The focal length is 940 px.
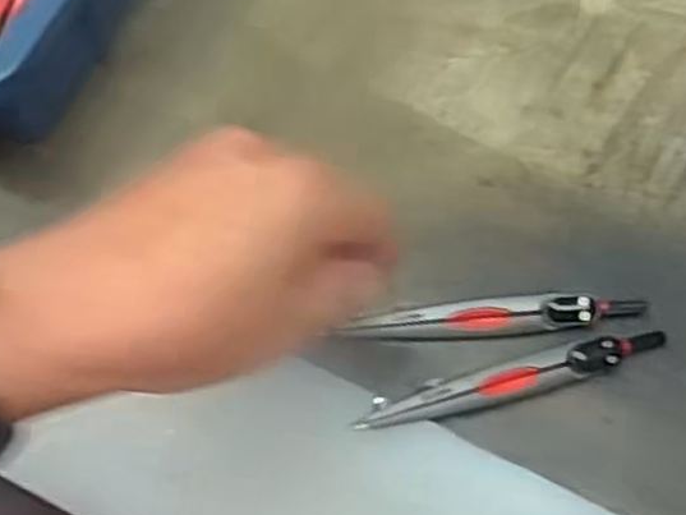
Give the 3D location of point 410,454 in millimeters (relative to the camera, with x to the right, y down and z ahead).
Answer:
(26, 76, 364)

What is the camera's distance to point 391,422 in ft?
1.205

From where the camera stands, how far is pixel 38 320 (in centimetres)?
22.1

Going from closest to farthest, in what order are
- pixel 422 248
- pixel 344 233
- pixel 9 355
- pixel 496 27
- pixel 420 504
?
pixel 9 355, pixel 344 233, pixel 420 504, pixel 422 248, pixel 496 27

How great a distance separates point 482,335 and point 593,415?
54 mm

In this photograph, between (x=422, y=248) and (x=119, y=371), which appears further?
(x=422, y=248)

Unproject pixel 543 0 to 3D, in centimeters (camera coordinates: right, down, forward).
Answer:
(10.0, -12.8, 46.3)

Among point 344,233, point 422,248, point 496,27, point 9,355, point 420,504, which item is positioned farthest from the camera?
point 496,27

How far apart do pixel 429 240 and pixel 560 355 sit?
0.075 m

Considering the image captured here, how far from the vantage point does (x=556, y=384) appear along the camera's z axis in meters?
0.377

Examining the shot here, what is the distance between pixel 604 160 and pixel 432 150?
7.9 centimetres

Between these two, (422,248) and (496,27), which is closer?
(422,248)

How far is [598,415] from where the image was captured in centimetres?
37.7

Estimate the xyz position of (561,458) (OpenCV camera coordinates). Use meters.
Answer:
(0.087, 0.079, 0.374)

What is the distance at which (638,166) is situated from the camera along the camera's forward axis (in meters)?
0.424

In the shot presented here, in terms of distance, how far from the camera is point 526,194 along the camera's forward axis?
42.3 cm

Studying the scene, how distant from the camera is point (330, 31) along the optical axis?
0.454m

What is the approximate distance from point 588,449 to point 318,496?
0.355ft

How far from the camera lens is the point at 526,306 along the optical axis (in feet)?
1.282

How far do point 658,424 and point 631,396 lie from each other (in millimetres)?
15

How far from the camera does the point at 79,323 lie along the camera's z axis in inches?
8.81

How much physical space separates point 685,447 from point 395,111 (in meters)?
0.192
